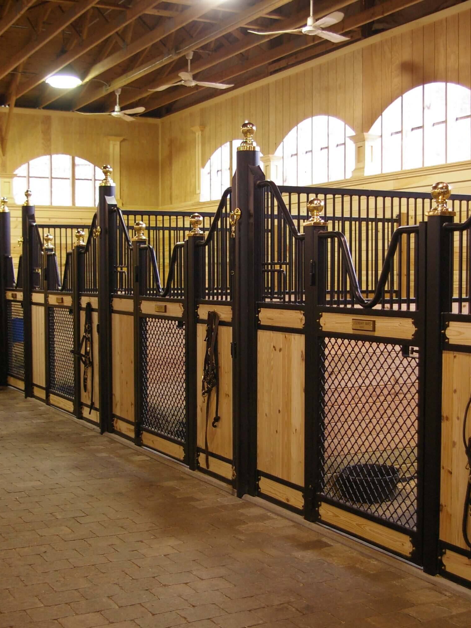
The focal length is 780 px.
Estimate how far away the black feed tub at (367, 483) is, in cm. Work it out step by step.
Endpoints: (336, 482), (397, 485)
Physical size ≈ 32.6 cm
Size in pixels = √((397 - 336)² + (485 - 482)²) = 61 px
Distance from the camera = focal length · physical size / size in pixels = 780 · 32.6 / 61 = 416.9 cm
